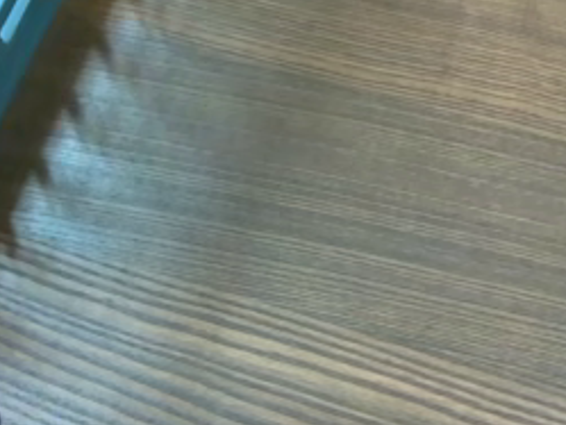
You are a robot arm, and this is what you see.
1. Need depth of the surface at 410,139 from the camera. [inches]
From the lens, the surface at 410,139 is about 14.6 in away.
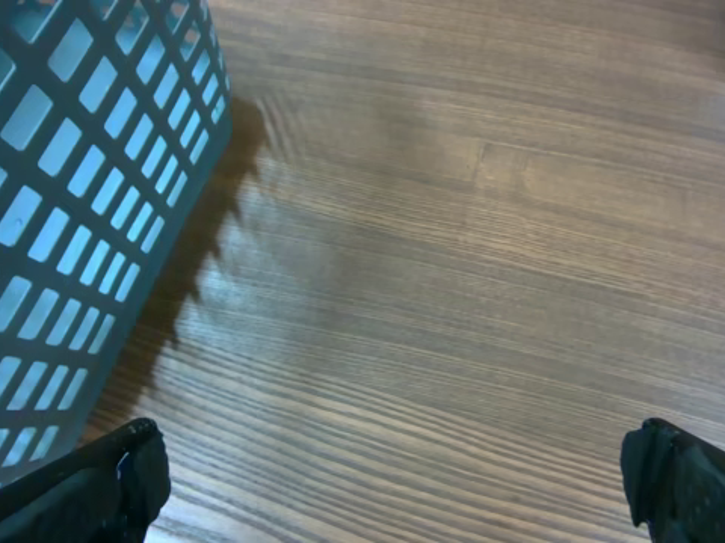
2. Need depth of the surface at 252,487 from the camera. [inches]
From the lens, the surface at 252,487 is about 13.2 in away.
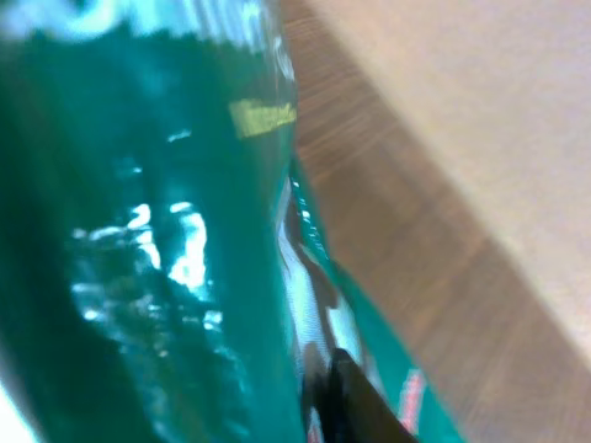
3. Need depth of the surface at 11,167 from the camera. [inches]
From the lens, the surface at 11,167 is about 6.0 in away.
